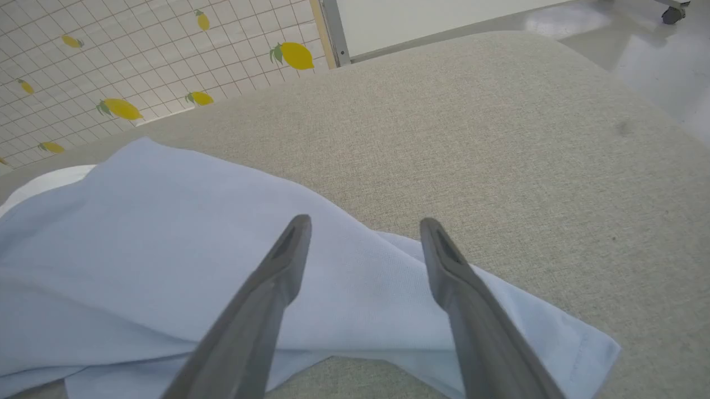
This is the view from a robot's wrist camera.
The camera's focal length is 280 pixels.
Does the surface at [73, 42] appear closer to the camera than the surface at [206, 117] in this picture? Nope
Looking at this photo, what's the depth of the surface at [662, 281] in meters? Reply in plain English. The distance from the camera to the surface at [662, 281] is 0.156 m.
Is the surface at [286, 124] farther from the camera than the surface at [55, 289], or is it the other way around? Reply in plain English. Of the surface at [286, 124] and the surface at [55, 289], the more remote from the camera is the surface at [286, 124].
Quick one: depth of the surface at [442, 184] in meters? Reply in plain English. The surface at [442, 184] lies at roughly 0.218 m from the camera.
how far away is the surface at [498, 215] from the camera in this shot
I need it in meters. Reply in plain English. The surface at [498, 215] sits 0.196 m from the camera.
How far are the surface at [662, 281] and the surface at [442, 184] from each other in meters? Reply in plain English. Taking depth into account, the surface at [662, 281] and the surface at [442, 184] are 0.143 m apart.
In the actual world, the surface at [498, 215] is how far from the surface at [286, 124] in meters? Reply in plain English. Measured point to point, the surface at [498, 215] and the surface at [286, 124] are 0.231 m apart.
